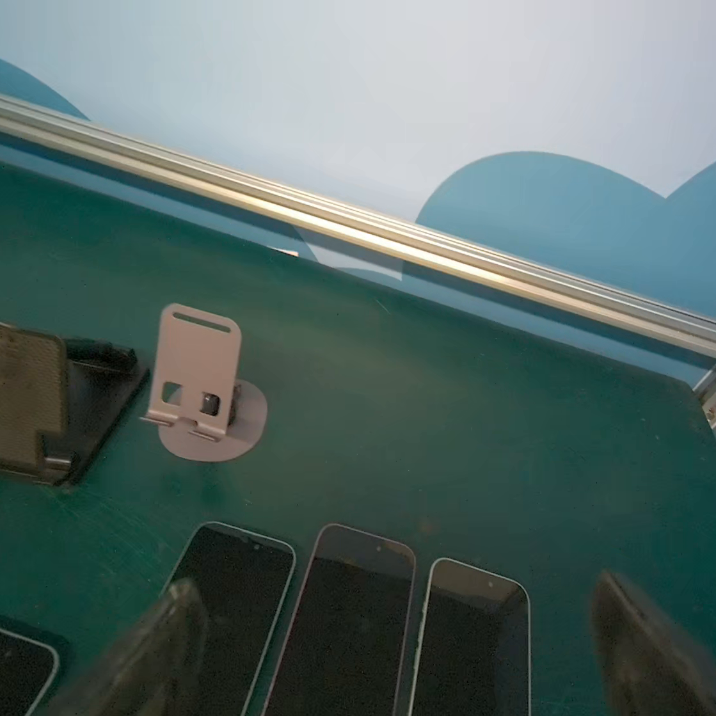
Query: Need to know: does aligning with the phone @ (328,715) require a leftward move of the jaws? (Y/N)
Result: Y
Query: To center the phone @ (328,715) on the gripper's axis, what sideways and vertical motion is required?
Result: Left by 3.2 centimetres, then down by 18.8 centimetres
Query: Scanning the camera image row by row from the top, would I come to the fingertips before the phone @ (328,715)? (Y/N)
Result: Y
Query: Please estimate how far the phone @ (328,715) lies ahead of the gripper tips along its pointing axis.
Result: Approximately 6.7 centimetres
